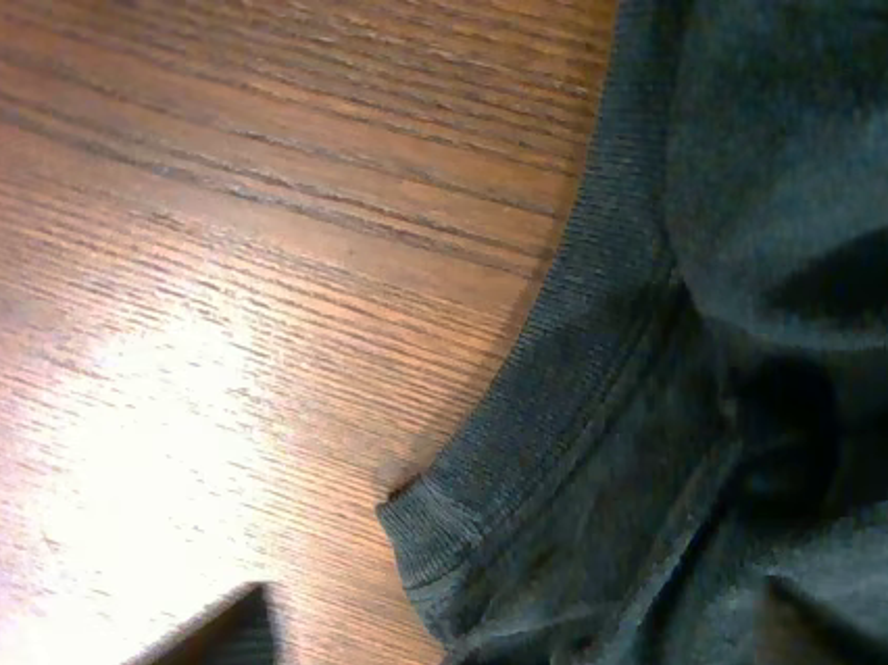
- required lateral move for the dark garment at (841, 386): right
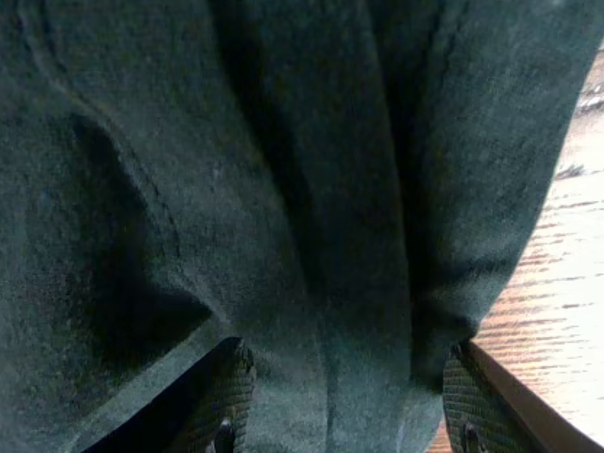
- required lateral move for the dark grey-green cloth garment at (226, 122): left
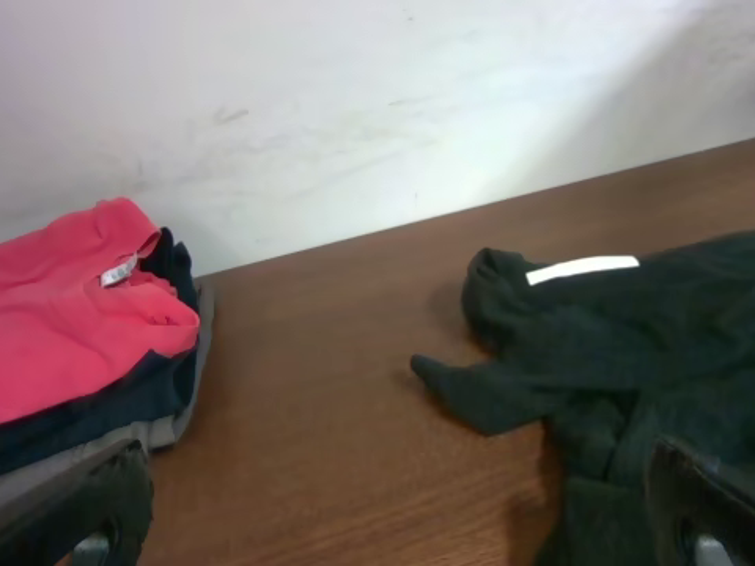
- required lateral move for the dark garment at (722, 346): right
